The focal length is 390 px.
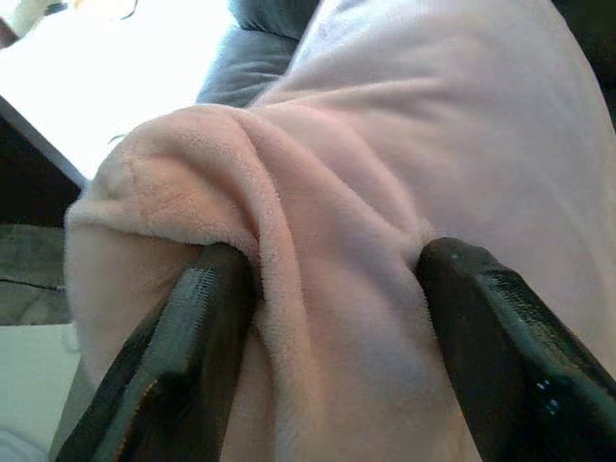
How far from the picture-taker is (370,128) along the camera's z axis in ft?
0.40

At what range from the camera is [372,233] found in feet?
0.31

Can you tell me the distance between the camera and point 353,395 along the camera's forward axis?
0.08m

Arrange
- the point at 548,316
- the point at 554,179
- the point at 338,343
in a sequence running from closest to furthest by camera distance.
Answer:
the point at 548,316 < the point at 338,343 < the point at 554,179

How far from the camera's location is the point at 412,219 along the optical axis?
104 millimetres

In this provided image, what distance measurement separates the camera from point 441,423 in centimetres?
8.5

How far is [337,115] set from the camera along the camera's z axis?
0.12m

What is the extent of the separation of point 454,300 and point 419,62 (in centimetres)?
9.5

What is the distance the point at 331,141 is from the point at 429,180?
3.2 centimetres

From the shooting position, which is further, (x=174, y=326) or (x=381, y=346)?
(x=381, y=346)

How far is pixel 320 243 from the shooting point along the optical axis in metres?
0.09

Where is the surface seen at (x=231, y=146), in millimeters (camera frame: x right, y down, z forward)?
(-19, -21, 94)

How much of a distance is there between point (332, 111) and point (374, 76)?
0.091ft

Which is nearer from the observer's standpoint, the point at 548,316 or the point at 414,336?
the point at 548,316

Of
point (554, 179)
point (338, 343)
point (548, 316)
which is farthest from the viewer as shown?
point (554, 179)

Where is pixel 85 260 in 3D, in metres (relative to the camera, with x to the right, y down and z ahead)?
(-0.055, 0.007, 0.095)

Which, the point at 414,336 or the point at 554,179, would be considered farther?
the point at 554,179

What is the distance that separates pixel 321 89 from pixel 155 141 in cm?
7.3

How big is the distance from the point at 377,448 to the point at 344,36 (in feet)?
0.50

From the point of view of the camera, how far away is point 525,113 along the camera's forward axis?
137 mm

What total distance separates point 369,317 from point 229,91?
0.46 meters

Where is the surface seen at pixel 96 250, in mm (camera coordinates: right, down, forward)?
(-52, 5, 95)

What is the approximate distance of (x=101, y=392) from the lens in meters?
0.06
